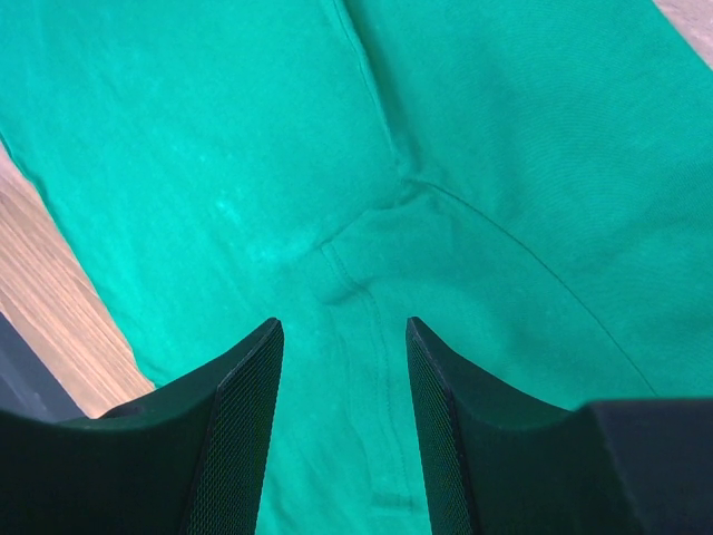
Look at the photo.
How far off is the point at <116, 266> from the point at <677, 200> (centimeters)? 33.2 cm.
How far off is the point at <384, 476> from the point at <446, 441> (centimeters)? 19.0 cm.
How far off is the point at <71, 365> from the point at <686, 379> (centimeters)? 42.9 cm.
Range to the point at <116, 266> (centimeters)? 31.6 cm.
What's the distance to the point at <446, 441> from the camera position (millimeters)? 81 mm.
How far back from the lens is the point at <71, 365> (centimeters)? 37.4 cm.
